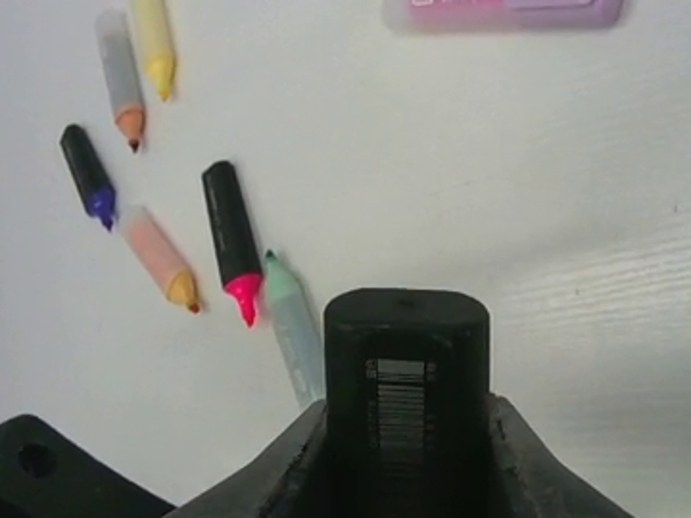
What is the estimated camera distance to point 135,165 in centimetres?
53.9

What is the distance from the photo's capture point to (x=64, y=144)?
23.21 inches

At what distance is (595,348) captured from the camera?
0.286 m

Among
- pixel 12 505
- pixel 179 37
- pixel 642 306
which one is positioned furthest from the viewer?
pixel 179 37

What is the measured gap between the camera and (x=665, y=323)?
10.45 inches

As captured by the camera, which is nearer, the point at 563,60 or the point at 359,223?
the point at 563,60

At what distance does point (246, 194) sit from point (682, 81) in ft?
0.845

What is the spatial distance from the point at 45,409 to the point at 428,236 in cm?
43.1

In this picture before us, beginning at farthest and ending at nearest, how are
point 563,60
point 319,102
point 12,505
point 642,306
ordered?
point 319,102 → point 563,60 → point 642,306 → point 12,505

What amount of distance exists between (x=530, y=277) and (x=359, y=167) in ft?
0.375

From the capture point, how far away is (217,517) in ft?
0.292

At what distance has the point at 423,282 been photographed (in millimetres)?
351

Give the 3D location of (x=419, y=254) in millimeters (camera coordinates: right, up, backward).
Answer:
(35, 2, -353)

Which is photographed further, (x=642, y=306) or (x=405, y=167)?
(x=405, y=167)

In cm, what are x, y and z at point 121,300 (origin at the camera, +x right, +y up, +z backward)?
(-15.5, -3.0, -55.3)

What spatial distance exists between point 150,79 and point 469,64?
248 millimetres

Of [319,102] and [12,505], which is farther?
[319,102]

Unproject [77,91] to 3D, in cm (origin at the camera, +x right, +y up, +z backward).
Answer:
(-19.7, 12.4, -60.1)

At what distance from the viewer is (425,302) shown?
0.114 m

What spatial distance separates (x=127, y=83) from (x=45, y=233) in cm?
17.3

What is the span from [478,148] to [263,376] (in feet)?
0.619

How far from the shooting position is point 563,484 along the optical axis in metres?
0.093

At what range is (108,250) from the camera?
0.566 meters
